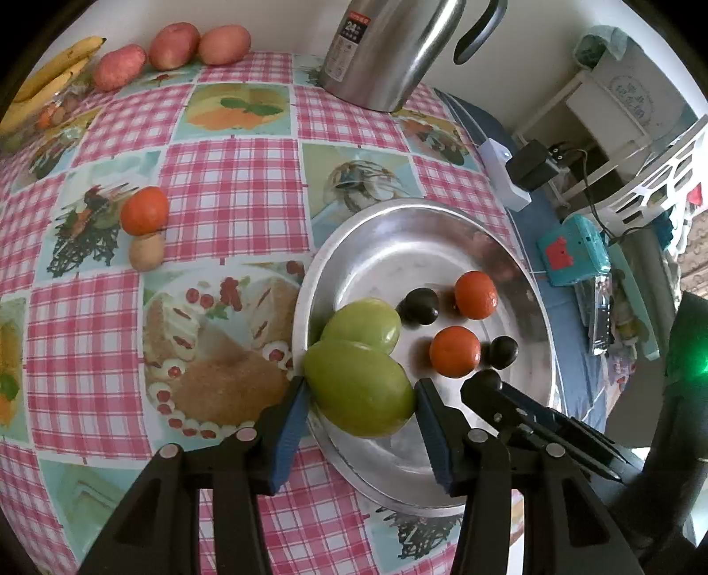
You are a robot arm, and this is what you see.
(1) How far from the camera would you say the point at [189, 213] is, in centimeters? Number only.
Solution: 16.0
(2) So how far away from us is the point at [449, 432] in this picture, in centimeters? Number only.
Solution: 8.0
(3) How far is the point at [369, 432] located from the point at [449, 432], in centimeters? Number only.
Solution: 3.7
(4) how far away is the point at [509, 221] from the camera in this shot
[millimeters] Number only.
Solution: 297
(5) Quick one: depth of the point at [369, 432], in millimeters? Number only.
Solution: 106
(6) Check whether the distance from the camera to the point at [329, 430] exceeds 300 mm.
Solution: No.
